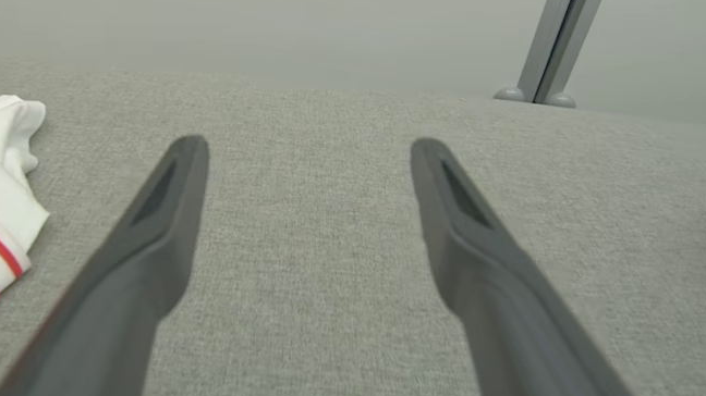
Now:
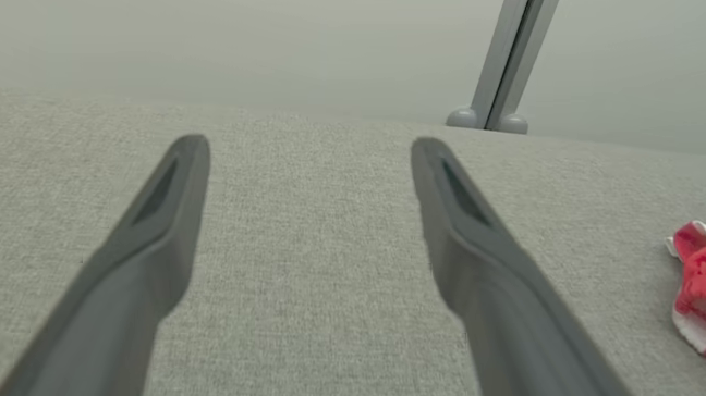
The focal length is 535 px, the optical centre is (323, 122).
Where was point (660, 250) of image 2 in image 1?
out of view
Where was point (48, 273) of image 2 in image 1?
hidden
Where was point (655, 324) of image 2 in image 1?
out of view
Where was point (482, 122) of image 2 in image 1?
[530, 97]
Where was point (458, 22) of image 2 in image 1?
[506, 0]
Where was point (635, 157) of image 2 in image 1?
[688, 129]
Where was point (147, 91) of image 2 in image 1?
[201, 68]
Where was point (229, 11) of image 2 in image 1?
out of view
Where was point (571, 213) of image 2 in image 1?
[625, 178]
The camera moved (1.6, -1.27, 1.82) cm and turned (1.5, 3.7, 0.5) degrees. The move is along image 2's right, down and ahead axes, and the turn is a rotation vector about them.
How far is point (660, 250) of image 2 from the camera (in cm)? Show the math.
Same point in image 1: out of view, so can't triangulate
Estimated depth ≈ 29.0 cm
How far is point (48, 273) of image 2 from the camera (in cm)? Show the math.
Same point in image 1: hidden, so can't triangulate
Estimated depth ≈ 22.3 cm
